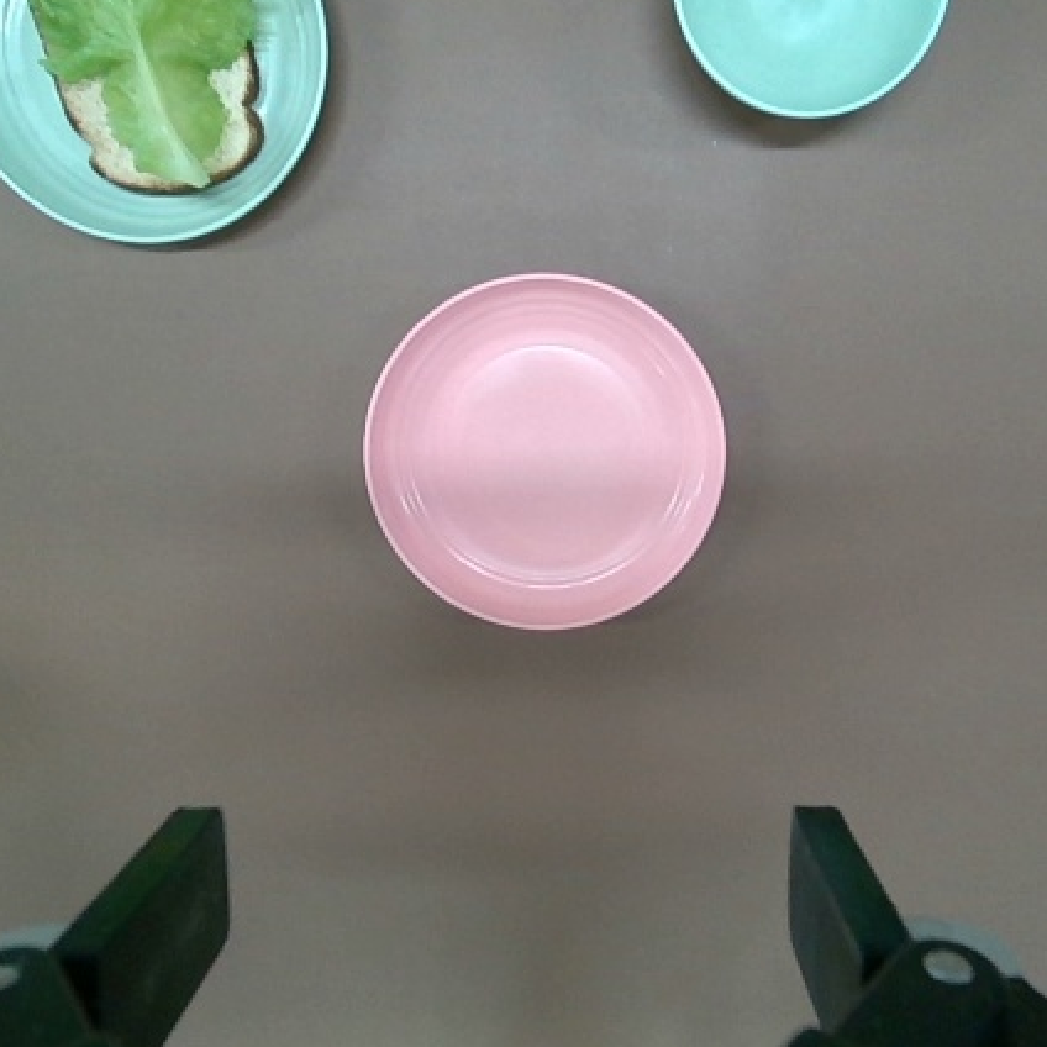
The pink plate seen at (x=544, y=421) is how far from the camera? 21 in.
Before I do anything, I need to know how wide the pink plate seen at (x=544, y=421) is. 8 in.
